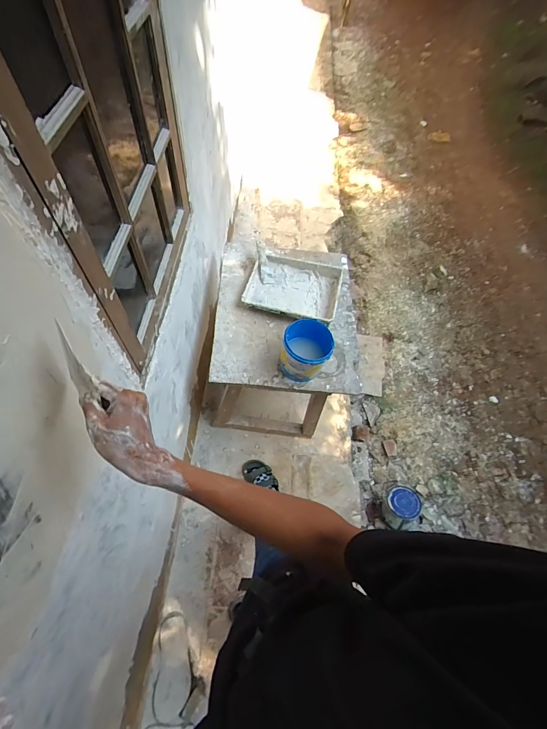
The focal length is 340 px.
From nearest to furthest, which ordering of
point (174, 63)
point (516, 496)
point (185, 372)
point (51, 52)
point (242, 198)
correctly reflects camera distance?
point (51, 52)
point (174, 63)
point (185, 372)
point (516, 496)
point (242, 198)

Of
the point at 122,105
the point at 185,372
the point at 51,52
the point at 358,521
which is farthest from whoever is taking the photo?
the point at 358,521

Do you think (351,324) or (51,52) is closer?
(51,52)

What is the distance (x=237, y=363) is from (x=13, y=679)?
88.7 centimetres

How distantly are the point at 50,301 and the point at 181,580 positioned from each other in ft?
4.18

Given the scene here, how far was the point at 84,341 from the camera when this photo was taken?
0.55m

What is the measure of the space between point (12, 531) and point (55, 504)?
0.09m

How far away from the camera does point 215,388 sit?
1.67m

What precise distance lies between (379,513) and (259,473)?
2.044 feet

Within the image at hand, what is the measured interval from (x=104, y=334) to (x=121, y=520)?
438mm

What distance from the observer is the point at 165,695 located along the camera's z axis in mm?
1171

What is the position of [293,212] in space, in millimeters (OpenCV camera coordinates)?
(154, -1147, 2573)

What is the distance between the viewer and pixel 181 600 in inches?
50.96

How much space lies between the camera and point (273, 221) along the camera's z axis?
2476mm

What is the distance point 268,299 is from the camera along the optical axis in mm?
1352

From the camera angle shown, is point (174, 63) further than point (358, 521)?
No

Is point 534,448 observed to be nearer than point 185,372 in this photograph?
No

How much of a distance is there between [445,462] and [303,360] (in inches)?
49.59

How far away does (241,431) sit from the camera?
5.366 ft

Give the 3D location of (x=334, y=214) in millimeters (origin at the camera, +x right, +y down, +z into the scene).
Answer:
(458, -1135, 2580)

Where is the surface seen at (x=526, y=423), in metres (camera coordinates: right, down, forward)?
(1.541, 0.358, 2.085)

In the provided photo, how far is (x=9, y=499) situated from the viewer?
1.346 ft

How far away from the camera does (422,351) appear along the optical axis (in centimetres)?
222.8
